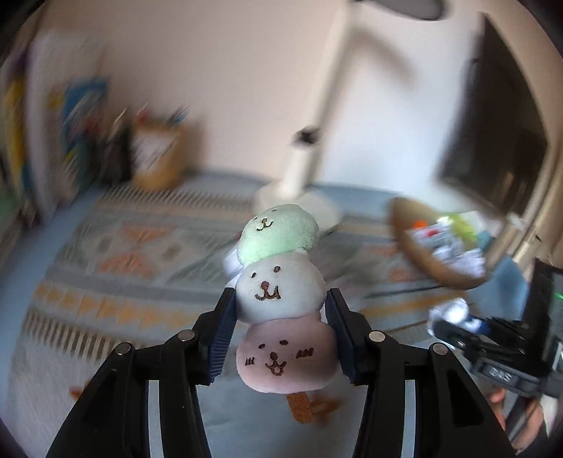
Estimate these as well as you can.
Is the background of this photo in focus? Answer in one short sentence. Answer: No, the background is noticeably blurry.
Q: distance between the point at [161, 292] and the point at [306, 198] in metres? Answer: 0.306 m
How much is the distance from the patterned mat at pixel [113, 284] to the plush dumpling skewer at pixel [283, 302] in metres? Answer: 0.199 m
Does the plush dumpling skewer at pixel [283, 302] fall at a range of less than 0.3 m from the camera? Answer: yes
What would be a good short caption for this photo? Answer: Gripper holding a cute plush skewer
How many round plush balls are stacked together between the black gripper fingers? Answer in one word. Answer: Three
